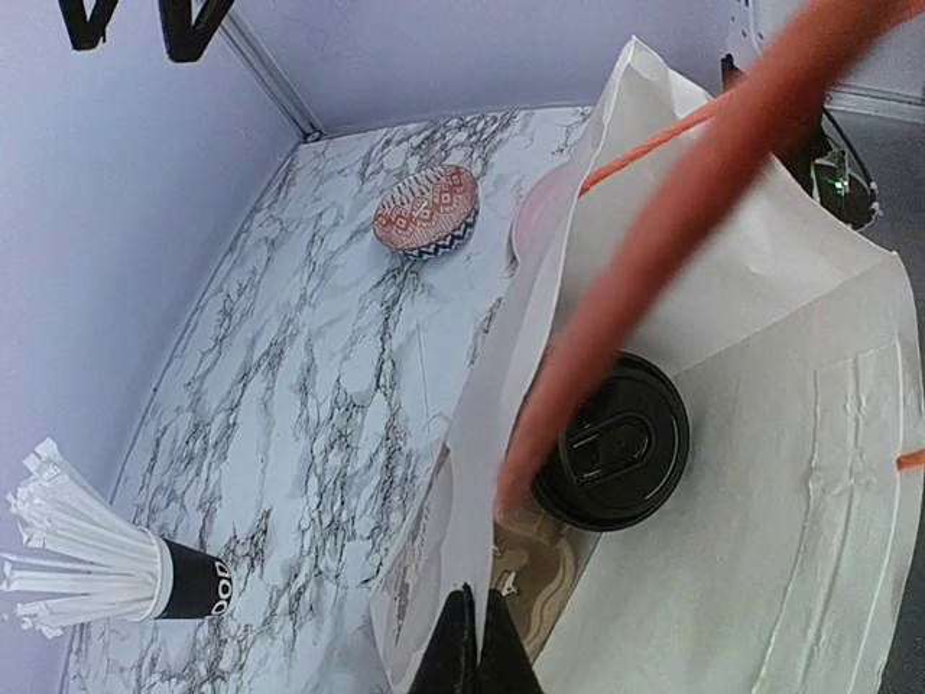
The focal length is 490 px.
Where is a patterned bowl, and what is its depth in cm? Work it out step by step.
Position in the image: (425, 217)
Edges: (378, 239), (477, 190)
Size in pixels = √((477 − 378)² + (239 − 190)²) = 110 px
Actual size ≈ 11.3 cm
Depth = focal length × actual size ÷ size in pixels = 490 × 11.3 ÷ 110 = 50.3 cm
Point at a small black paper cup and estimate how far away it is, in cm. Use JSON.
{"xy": [194, 579], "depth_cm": 36.0}
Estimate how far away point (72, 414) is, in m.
0.52
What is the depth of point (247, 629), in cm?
39.1
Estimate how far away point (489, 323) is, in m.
0.45
